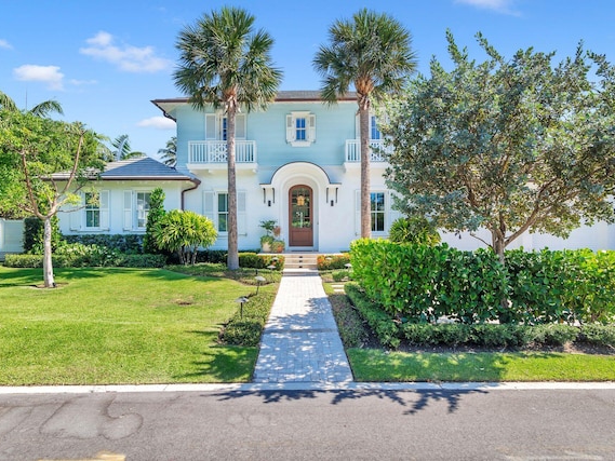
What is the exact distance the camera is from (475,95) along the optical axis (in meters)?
6.63

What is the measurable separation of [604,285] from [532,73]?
417cm

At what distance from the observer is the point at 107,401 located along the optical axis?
489 cm

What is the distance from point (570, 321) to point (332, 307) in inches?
202

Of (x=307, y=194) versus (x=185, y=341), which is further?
(x=307, y=194)

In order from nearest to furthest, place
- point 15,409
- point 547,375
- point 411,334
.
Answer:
point 15,409 < point 547,375 < point 411,334

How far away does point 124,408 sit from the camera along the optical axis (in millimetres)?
4687

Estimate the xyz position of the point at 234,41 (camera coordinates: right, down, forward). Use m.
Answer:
(-2.65, -6.81, 13.54)

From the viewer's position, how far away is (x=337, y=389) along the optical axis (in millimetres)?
5333

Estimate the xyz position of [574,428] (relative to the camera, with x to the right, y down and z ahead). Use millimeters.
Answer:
(3027, 2245, 4305)

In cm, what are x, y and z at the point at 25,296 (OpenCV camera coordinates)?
(-784, 183, 1039)

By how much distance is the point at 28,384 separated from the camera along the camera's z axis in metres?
5.35

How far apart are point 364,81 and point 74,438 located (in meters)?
14.2

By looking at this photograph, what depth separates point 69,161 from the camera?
462 inches

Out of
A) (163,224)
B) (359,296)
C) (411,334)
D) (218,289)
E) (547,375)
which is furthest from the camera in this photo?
(163,224)

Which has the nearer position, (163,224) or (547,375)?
(547,375)

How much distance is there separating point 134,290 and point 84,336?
4.51 meters

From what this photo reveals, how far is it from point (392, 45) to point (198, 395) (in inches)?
525

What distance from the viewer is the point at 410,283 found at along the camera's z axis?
7.38 meters

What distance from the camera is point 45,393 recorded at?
201 inches

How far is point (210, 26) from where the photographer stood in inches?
534

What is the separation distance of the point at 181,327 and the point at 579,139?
7962 millimetres
